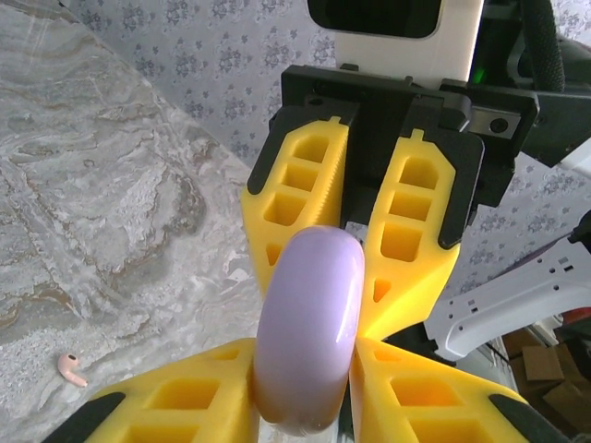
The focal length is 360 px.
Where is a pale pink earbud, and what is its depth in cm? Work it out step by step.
Pixel: (68, 362)
Opposite edges: (64, 355), (76, 384)
Apparent size = √((76 − 64)² + (384 − 355)²) = 31 px
Actual size ≈ 2.7 cm
Distance = focal length × actual size ÷ apparent size = 360 × 2.7 ÷ 31 = 31.4 cm
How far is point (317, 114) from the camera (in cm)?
12.9
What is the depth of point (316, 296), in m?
0.07
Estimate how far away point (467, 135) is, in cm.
11.6
